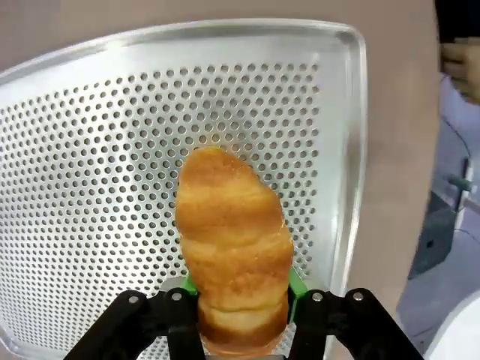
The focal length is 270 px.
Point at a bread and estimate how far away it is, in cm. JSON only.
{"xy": [237, 247], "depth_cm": 9.9}
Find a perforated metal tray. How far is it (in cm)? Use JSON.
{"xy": [103, 116], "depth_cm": 15.4}
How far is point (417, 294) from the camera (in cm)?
146.7
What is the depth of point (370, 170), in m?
0.182
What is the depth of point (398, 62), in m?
0.157
